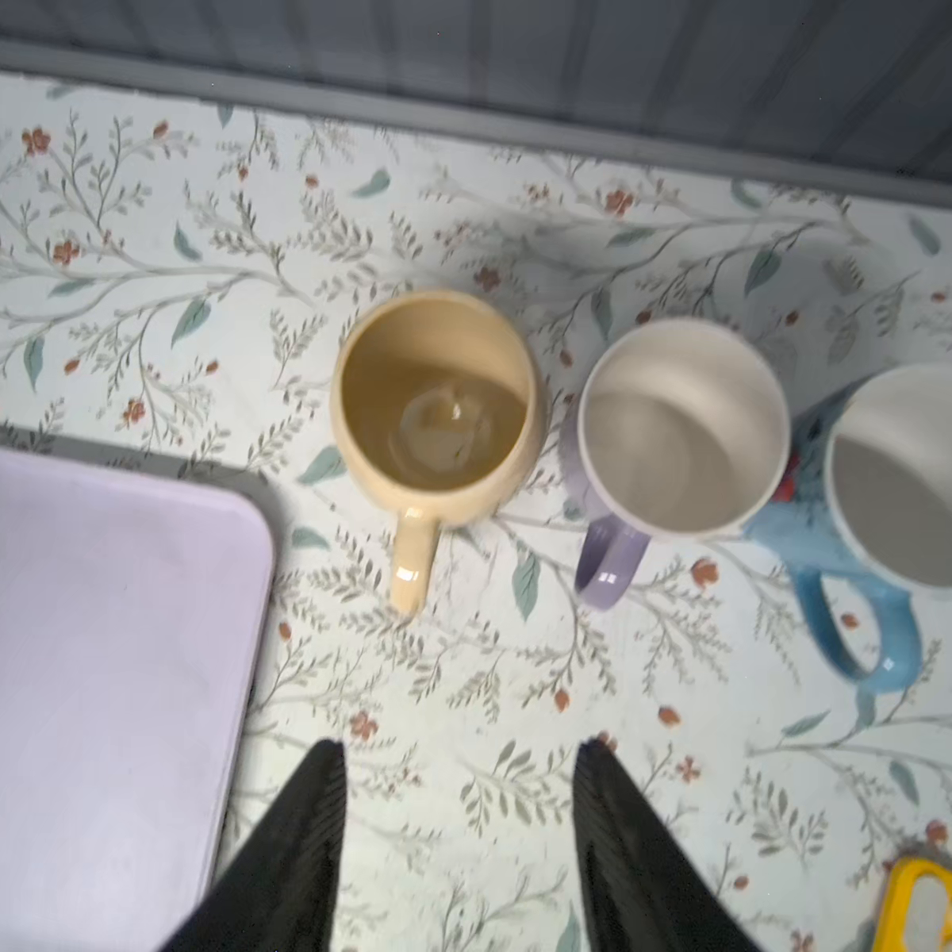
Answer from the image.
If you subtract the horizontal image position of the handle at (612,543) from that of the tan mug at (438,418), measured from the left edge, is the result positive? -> no
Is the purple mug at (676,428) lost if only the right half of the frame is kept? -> no
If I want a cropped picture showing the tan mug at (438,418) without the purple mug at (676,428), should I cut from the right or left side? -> right
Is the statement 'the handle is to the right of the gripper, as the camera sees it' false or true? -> true
